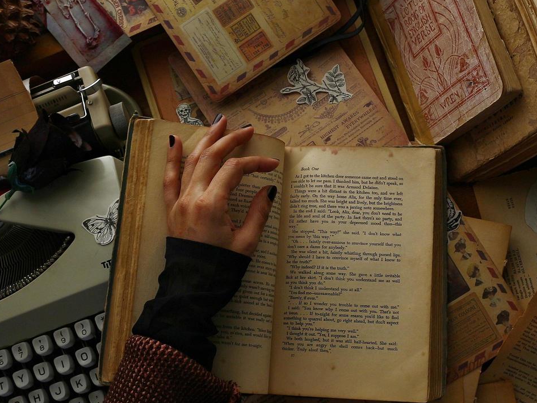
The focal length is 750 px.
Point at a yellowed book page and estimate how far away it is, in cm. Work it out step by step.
Location: (258, 277)
Endpoints: (185, 124), (256, 392)
Apparent size = sqrt((256 - 185)^2 + (392 - 124)^2) = 277 px
Real size: about 19.7 cm
Distance from the camera = focal length * real size / apparent size = 750 * 19.7 / 277 = 53.3 cm
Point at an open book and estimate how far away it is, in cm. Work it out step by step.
Location: (307, 268)
Endpoints: (120, 223), (444, 301)
Apparent size = sqrt((444 - 120)^2 + (301 - 223)^2) = 333 px
Real size: about 24.5 cm
Distance from the camera = focal length * real size / apparent size = 750 * 24.5 / 333 = 55.2 cm
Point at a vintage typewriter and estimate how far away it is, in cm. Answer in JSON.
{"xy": [0, 315], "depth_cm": 57.1}
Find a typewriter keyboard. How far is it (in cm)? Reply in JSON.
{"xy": [6, 399], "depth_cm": 60.3}
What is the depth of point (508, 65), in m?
0.545
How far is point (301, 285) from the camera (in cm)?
55.7
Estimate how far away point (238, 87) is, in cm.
63.1
